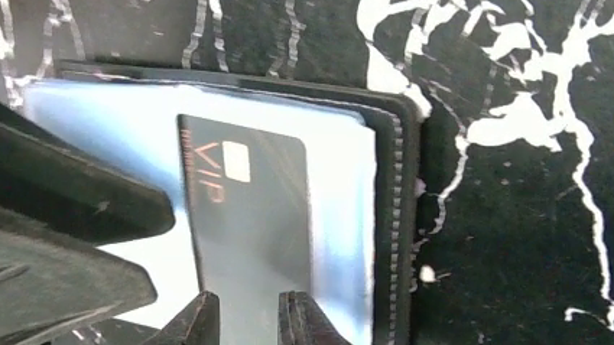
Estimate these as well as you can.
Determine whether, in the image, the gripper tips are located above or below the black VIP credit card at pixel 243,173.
below
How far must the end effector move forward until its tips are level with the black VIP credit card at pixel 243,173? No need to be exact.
3 centimetres
